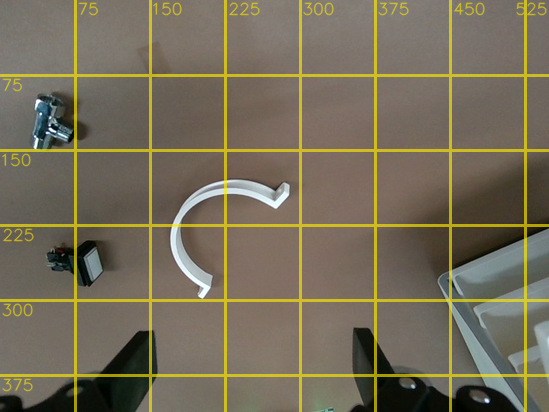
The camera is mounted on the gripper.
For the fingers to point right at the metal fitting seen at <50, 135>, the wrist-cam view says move up.
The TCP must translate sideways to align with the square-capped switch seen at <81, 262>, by 231 mm left.
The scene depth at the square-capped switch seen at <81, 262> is 407 mm.
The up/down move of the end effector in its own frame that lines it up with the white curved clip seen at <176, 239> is 3 mm up.
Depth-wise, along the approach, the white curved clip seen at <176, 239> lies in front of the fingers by 246 mm.
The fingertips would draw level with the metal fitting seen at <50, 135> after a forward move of 193 mm.
